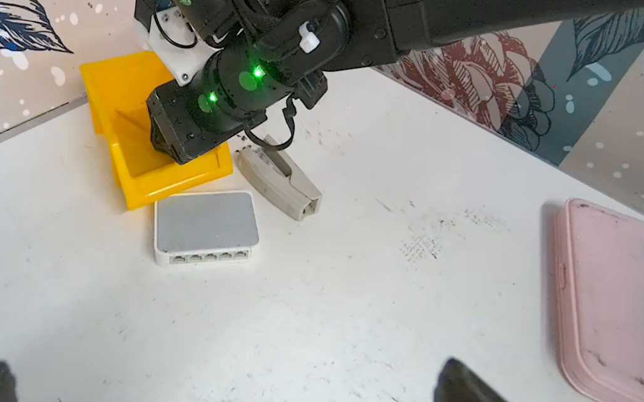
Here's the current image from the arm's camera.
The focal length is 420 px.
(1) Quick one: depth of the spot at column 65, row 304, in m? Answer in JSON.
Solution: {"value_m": 0.352}
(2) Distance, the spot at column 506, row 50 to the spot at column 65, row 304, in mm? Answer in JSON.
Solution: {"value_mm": 632}
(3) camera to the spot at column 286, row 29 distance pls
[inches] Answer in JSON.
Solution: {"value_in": 9.2}
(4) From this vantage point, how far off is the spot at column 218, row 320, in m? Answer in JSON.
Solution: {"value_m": 0.383}
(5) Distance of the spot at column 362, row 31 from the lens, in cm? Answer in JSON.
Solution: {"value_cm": 23.2}
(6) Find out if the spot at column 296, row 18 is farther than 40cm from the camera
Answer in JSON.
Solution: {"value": false}
